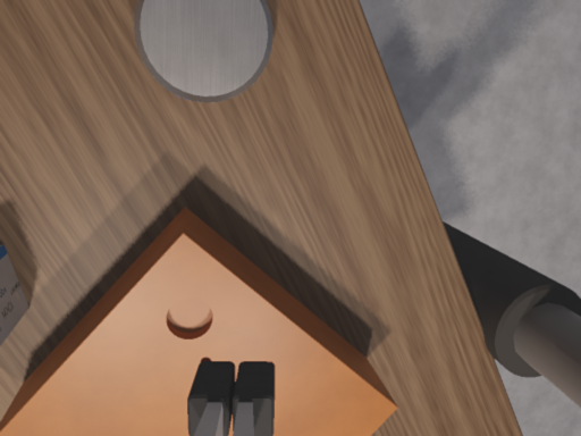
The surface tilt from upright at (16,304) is 0°.
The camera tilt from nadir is 18°.
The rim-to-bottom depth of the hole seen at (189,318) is 0.9cm.
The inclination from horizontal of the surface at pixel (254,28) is 0°.
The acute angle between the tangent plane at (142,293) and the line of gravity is 90°.
